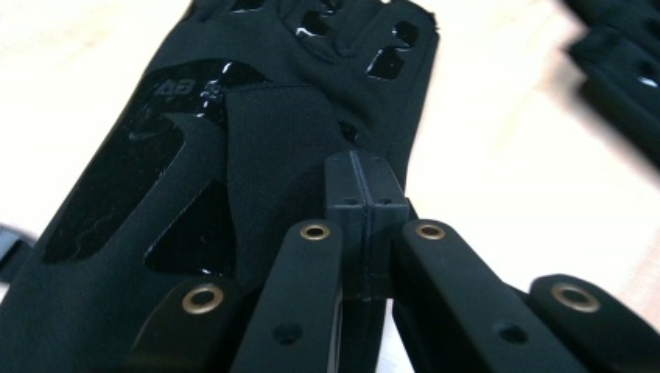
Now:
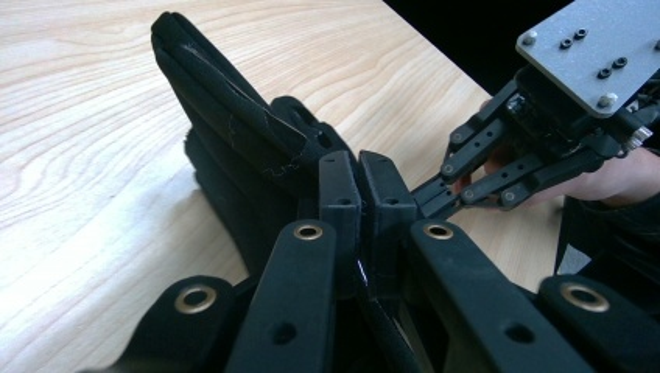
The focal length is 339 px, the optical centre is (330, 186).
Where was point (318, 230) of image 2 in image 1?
on the gripper
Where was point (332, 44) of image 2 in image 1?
out of view
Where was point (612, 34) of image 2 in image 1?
out of view
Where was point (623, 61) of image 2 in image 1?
out of view
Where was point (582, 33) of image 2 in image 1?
out of view
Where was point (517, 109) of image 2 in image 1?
out of view
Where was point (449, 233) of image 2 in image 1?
on the gripper
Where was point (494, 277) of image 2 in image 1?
on the gripper
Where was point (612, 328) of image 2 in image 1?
on the gripper
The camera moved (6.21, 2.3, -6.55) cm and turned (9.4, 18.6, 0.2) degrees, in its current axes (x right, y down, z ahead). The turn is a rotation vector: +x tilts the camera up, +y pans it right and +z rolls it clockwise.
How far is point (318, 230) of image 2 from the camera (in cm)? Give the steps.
Same point in image 1: it moves with the camera, so can't triangulate
Depth ≈ 7.8 cm
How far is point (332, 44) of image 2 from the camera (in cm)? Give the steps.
Same point in image 1: out of view, so can't triangulate
Depth ≈ 32.9 cm
